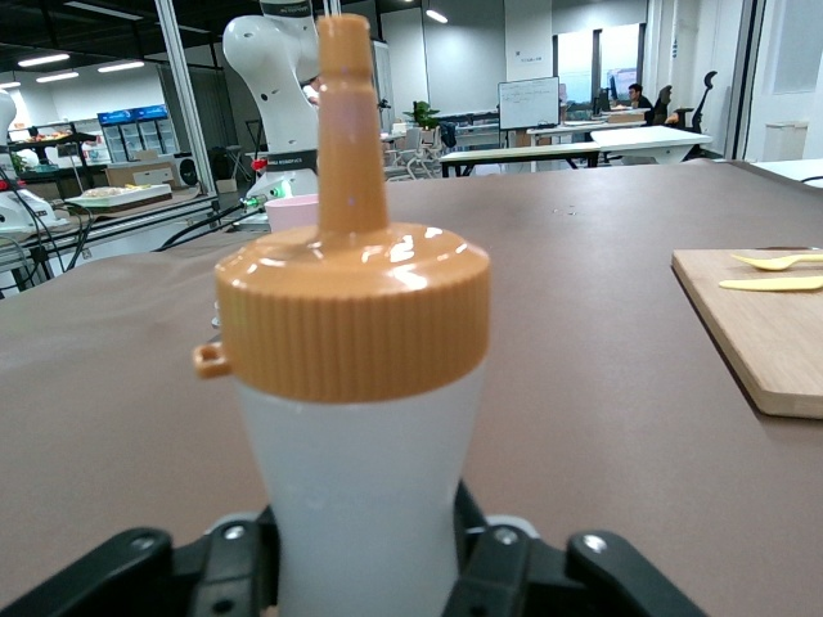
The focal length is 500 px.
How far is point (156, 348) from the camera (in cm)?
48.3
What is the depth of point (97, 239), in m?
1.52
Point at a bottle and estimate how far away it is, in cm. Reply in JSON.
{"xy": [355, 386], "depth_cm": 7.5}
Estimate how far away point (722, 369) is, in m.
0.35
